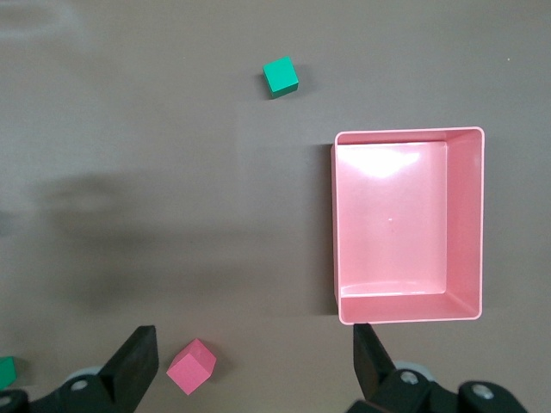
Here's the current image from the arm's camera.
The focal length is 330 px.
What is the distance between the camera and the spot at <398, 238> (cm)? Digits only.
64.2
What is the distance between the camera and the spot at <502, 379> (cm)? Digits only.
66.6
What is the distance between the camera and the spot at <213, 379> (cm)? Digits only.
67.4
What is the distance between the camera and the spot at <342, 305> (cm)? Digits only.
62.2
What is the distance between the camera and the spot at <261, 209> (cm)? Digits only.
64.3
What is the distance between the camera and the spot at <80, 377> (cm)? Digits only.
10.7
